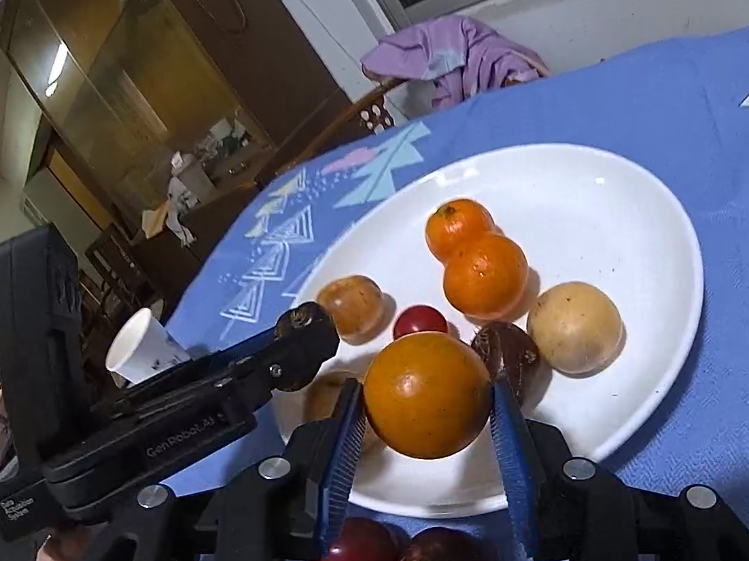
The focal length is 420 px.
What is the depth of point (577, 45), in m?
1.023
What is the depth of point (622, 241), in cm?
22.0
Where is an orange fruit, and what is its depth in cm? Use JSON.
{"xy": [427, 384], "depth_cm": 10.7}
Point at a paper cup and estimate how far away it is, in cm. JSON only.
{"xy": [141, 350], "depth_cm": 30.2}
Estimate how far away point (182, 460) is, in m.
0.111
